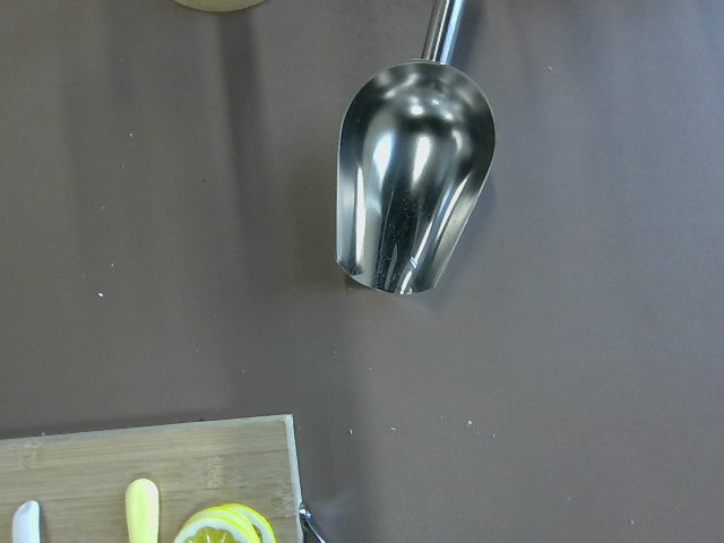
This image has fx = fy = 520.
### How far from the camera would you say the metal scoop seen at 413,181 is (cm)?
33.6 cm

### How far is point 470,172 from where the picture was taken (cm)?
32.6 cm

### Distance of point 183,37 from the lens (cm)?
38.3 cm

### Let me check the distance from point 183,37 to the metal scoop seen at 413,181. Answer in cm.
20.5 cm

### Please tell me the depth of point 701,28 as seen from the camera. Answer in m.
0.348 m

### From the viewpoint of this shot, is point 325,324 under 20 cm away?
no

